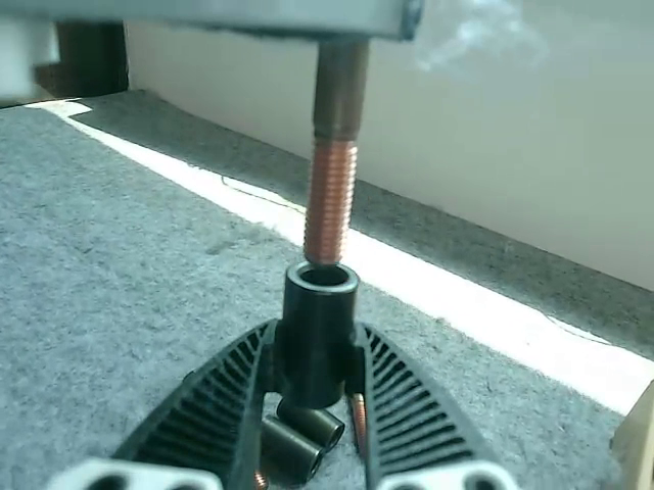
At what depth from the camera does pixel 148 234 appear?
0.390 metres

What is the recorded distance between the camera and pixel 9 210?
0.395 meters

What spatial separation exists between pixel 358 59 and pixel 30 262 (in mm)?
347

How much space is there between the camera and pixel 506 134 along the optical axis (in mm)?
442

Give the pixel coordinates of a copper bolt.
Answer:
(357, 421)

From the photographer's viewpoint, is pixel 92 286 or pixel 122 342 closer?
pixel 122 342

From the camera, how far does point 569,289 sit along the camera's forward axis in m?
0.405

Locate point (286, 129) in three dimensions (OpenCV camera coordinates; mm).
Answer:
(-67, -150, 591)

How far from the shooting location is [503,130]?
442mm

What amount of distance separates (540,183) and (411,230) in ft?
0.422

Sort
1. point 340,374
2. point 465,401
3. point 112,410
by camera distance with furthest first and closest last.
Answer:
point 465,401 > point 112,410 > point 340,374

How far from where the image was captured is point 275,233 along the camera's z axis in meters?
0.420

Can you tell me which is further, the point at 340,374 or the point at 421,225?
the point at 421,225

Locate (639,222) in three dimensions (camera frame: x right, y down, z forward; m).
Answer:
(0.264, -0.021, 0.406)

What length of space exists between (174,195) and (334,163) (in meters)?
0.400

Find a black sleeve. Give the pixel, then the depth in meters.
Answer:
(318,331), 0.110 meters

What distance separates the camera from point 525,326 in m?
0.353

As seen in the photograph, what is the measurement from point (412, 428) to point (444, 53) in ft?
1.417

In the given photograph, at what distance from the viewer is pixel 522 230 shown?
1.533 feet
